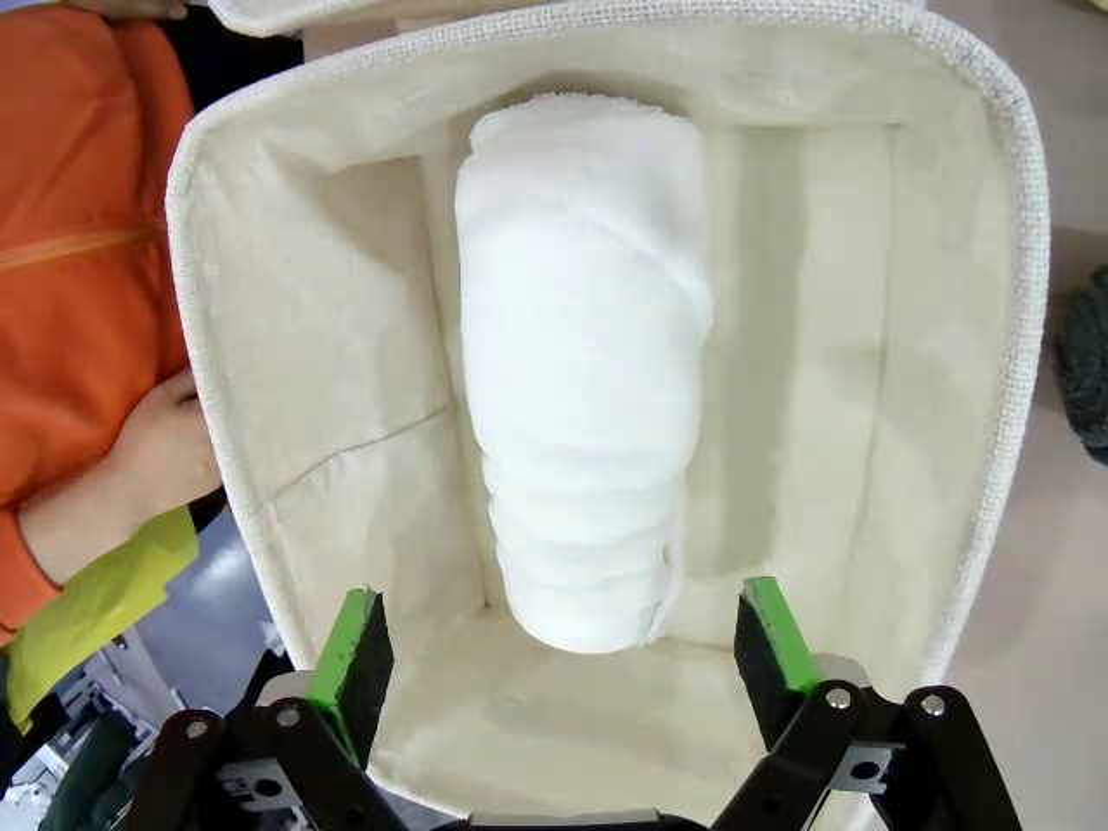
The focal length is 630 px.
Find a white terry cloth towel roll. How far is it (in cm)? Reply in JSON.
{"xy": [579, 203], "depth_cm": 16.8}
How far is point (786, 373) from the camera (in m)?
0.244
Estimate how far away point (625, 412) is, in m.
0.196
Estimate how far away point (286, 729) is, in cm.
8.8
